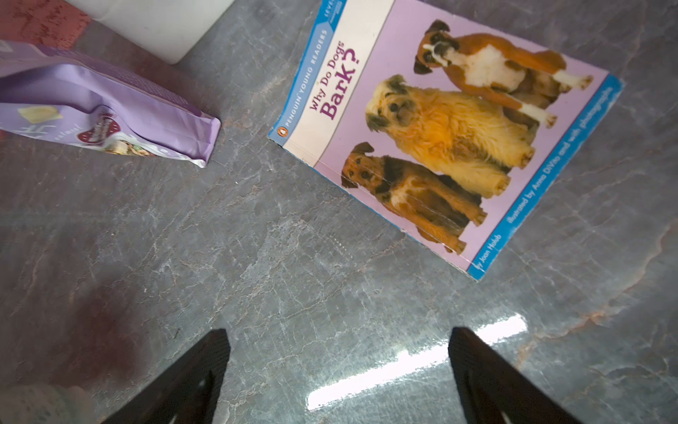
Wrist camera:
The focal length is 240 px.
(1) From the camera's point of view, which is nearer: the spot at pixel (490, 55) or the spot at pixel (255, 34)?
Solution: It's the spot at pixel (490, 55).
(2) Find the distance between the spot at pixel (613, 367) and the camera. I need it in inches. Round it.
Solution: Somewhere near 6 inches.
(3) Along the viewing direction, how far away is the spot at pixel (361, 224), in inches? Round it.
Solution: Depth: 9 inches.
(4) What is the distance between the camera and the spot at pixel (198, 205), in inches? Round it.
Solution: That's 11 inches.
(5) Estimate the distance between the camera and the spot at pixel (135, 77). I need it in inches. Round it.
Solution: Depth: 9 inches.
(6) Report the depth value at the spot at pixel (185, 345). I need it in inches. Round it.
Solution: Roughly 11 inches.
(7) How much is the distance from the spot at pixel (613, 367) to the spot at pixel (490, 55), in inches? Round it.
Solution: They're about 9 inches apart.
